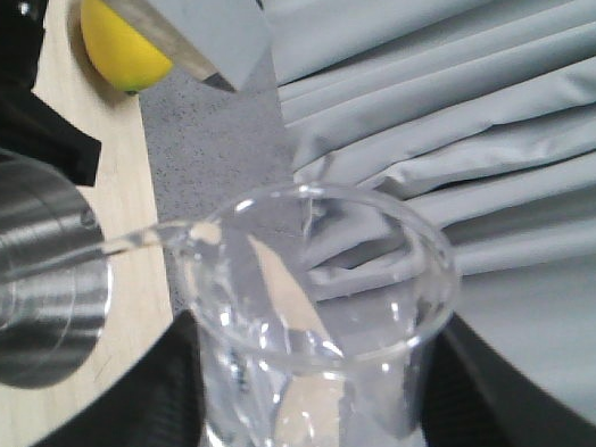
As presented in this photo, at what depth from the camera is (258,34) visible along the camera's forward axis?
6.05 inches

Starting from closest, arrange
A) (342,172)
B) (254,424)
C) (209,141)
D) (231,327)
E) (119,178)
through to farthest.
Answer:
(254,424), (231,327), (119,178), (209,141), (342,172)

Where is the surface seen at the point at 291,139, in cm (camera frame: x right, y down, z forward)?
(-0.8, -11.2, 73.3)

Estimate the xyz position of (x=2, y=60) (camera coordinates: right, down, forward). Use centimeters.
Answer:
(-7.1, -3.9, 13.6)

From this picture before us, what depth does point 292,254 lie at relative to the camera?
0.197m

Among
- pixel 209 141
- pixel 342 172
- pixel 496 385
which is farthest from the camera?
pixel 342 172

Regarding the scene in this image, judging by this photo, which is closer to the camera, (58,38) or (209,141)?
(58,38)

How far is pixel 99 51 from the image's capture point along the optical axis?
0.349 m

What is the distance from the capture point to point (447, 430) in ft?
0.322

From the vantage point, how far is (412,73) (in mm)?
665

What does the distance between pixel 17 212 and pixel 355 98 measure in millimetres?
604

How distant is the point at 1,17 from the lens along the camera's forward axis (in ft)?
0.437

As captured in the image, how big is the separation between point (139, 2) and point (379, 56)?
24.89 inches

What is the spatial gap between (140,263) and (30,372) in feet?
0.885

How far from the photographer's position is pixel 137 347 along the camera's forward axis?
0.369 metres

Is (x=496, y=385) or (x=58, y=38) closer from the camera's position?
(x=496, y=385)

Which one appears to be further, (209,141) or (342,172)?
(342,172)

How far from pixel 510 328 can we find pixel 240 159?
362 mm

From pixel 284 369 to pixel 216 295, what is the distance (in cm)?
6.9

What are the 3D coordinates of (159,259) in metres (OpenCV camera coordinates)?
(-0.100, 0.026, 0.408)

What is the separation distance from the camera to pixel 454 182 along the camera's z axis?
25.44 inches

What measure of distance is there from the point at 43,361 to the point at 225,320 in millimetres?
57

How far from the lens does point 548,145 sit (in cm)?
59.7
